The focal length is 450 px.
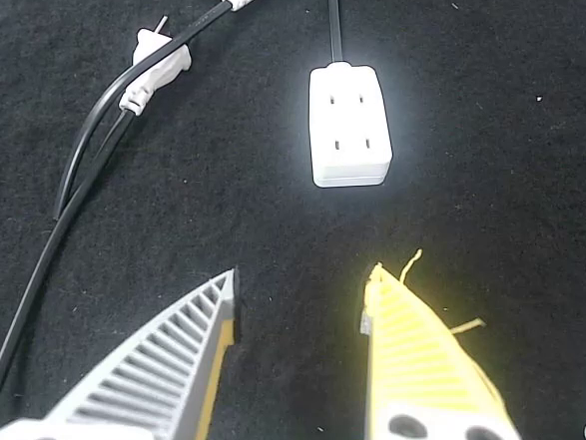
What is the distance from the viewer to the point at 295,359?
162 millimetres

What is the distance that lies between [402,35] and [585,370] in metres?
0.17

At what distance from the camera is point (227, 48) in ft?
0.72

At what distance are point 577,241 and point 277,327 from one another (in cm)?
12.7

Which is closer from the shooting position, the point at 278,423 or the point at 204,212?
the point at 278,423

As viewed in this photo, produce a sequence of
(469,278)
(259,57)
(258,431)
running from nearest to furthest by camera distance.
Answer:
(258,431) → (469,278) → (259,57)

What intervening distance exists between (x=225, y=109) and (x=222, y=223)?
5.7cm

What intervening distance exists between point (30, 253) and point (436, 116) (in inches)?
7.11

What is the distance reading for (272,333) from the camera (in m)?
0.17

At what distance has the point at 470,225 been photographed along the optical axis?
0.615ft

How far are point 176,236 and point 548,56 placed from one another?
0.643ft

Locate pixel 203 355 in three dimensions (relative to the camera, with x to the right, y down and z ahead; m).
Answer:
(-0.019, 0.029, 0.098)

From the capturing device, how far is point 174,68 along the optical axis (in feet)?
0.66

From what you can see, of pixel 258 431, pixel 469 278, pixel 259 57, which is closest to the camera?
pixel 258 431

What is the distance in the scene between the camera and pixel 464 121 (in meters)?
0.21

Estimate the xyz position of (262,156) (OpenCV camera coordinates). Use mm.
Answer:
(-13, -28, 196)

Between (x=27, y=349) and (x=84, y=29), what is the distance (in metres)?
0.15

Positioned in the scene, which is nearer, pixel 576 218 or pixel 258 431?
pixel 258 431

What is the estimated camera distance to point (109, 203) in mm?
186

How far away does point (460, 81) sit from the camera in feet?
0.71

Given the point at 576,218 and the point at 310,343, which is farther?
the point at 576,218

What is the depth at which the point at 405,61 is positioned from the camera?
8.65 inches

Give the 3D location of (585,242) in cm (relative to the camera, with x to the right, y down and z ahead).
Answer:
(11.9, 0.9, 18.8)
